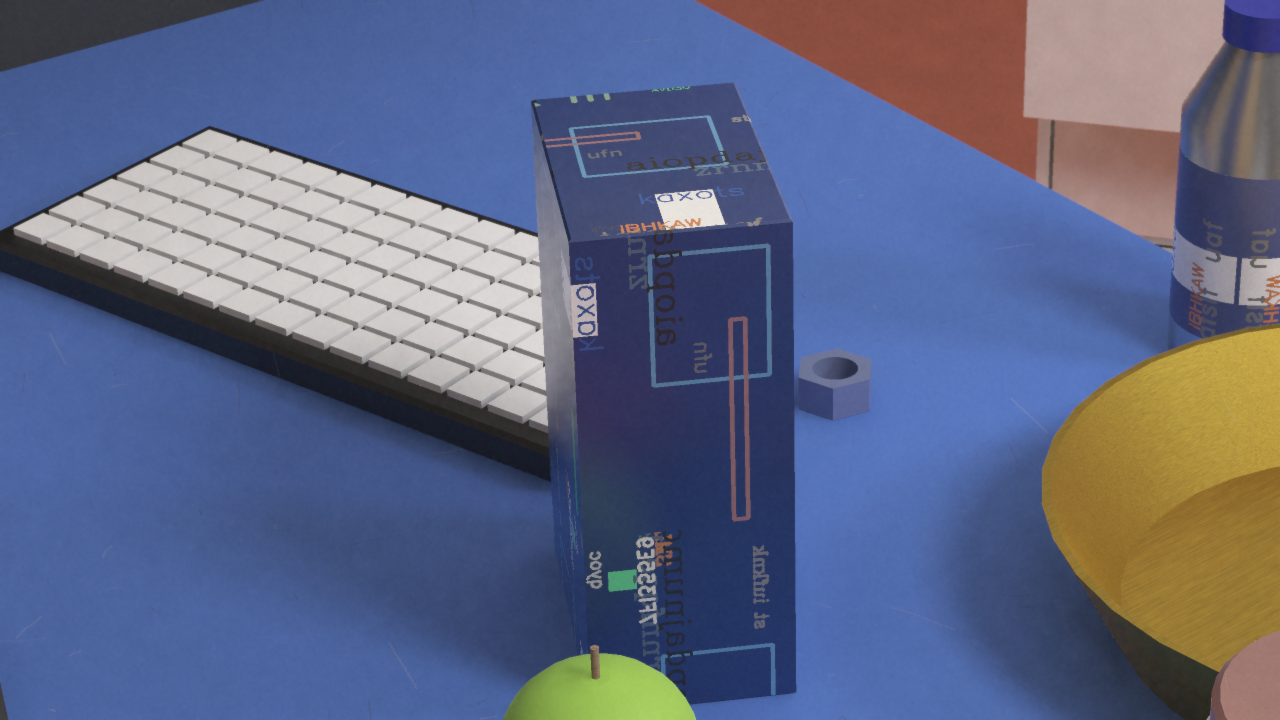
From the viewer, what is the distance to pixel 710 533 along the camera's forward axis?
0.92 metres

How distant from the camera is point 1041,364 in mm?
1130

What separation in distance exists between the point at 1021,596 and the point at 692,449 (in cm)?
15.2

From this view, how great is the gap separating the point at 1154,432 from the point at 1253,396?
4.4 cm

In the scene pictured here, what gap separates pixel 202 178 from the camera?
49.32 inches

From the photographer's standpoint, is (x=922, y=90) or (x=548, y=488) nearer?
(x=548, y=488)

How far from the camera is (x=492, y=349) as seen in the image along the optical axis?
1118 millimetres

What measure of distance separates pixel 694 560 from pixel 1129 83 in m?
1.51

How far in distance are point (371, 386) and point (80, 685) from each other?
184mm

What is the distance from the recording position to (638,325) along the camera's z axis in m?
0.88

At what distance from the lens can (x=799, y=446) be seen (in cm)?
108.4

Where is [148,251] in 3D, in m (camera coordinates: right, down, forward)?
(-0.193, -0.043, 1.195)

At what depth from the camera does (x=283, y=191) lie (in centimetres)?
123.9

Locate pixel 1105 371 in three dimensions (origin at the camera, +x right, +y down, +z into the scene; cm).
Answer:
(17.2, 0.4, 112.4)

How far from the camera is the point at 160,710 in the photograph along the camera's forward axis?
956 mm

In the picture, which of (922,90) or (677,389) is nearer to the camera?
(677,389)

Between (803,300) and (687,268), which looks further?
(803,300)
